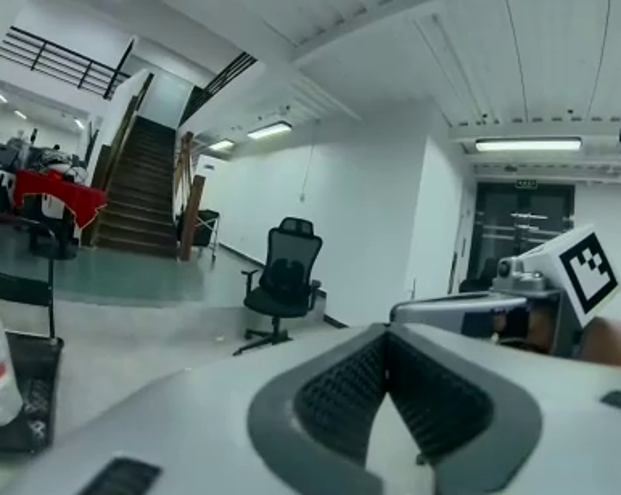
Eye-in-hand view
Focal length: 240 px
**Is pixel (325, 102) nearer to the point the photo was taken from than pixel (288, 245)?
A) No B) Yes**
A) No

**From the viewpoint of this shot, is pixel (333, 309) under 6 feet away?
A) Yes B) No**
B) No

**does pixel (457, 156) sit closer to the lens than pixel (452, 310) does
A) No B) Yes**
A) No

